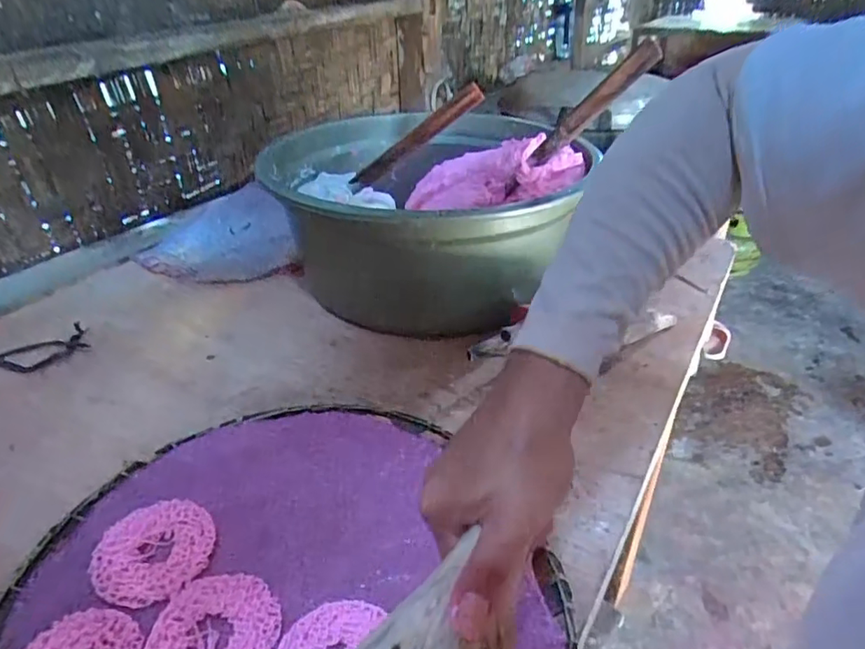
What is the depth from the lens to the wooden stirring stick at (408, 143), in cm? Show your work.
Edge pixels: (350, 187), (480, 88)
Physical size across the line of sight ≈ 18.9 cm
Size in the image = √((480 − 350)² + (187 − 88)²) = 163 px
Focal length ≈ 560 px
Distance from the camera = focal length × physical size / size in the image = 560 × 18.9 / 163 = 64.9 cm
